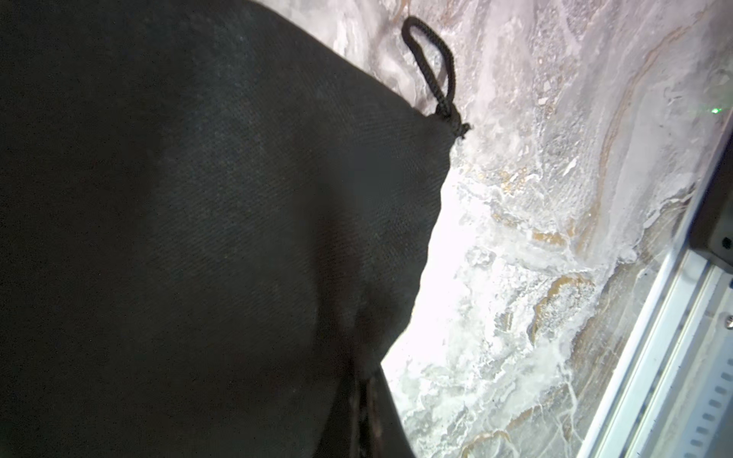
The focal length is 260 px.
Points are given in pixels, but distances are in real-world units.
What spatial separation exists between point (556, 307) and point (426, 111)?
0.445 feet

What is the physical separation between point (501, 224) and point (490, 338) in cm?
6.2

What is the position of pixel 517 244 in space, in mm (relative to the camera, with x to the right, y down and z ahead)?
(87, 10, 145)

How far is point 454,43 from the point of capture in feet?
0.401

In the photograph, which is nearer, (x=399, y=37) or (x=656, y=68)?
(x=399, y=37)

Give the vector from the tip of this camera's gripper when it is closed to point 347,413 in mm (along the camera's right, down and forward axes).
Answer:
(-4, -4, -27)

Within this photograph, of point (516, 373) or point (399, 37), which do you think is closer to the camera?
point (399, 37)

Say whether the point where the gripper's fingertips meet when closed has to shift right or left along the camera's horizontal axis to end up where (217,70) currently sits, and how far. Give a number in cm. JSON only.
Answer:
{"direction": "left", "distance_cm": 5.4}

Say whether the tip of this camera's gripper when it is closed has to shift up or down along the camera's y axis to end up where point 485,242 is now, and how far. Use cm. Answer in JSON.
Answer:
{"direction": "up", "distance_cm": 4.2}

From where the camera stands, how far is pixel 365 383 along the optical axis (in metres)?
0.081

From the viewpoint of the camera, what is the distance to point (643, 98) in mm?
151

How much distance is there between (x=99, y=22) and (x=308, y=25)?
0.070 metres

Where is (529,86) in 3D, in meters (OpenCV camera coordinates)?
(0.087, -0.067, 0.134)

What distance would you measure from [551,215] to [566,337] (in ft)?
0.248

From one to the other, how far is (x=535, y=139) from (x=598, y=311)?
11.6 centimetres

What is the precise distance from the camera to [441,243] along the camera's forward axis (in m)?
0.134

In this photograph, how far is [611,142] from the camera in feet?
0.492

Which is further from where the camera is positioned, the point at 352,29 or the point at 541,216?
the point at 541,216

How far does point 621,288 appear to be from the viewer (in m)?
0.167

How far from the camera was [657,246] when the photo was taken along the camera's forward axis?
0.556 ft

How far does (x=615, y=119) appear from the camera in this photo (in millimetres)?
149

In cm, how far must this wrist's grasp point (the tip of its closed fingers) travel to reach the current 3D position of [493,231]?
9.6

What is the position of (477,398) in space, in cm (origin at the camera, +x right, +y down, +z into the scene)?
(6.7, 9.6, 15.2)

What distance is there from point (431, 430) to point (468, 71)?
0.601 ft

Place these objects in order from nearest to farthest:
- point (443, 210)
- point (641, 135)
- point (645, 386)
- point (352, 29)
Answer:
point (352, 29)
point (443, 210)
point (641, 135)
point (645, 386)

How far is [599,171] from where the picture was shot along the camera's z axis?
0.495 ft

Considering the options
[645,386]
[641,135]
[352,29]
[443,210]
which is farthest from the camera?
[645,386]
